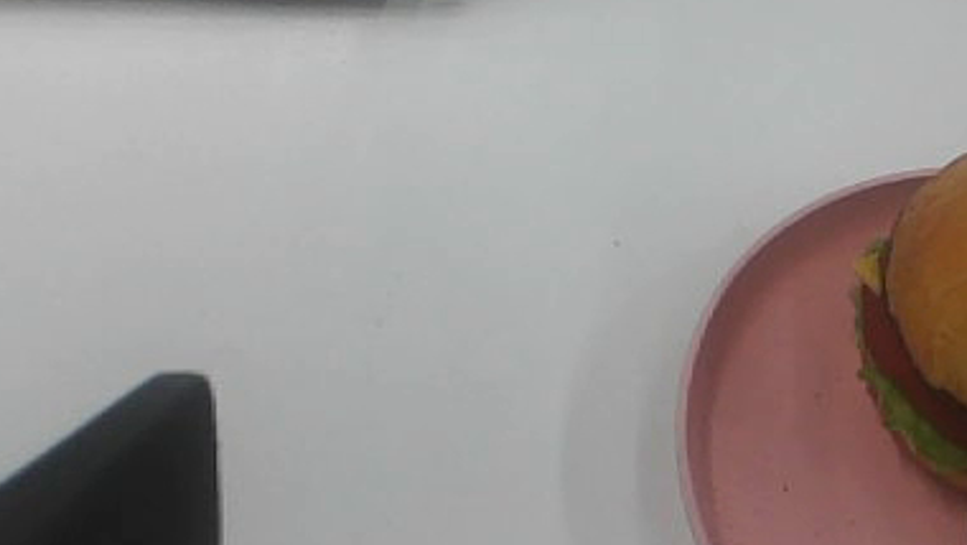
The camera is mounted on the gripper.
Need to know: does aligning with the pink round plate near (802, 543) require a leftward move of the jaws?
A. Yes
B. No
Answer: B
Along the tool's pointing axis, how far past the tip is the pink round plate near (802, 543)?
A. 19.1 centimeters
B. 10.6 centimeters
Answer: A
